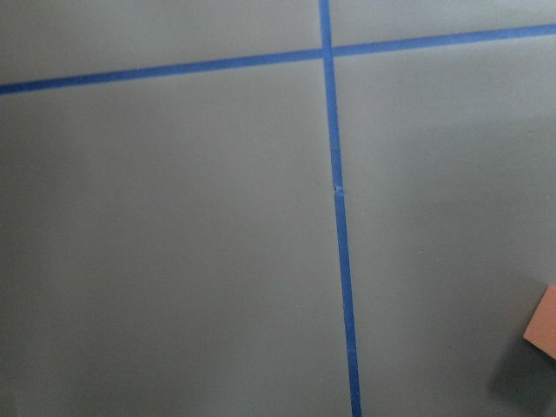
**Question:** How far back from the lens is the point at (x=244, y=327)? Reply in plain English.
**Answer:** Approximately 42.0 cm.

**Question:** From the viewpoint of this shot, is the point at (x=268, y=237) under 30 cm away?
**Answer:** no

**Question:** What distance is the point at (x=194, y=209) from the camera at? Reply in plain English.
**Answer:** Somewhere near 41.4 cm.

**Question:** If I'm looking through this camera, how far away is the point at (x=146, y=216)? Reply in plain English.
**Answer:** Estimated at 41.6 cm.

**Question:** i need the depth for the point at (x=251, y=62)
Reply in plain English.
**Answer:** Approximately 40.1 cm.

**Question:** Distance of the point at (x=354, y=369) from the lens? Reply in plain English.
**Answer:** 41.8 cm, roughly.

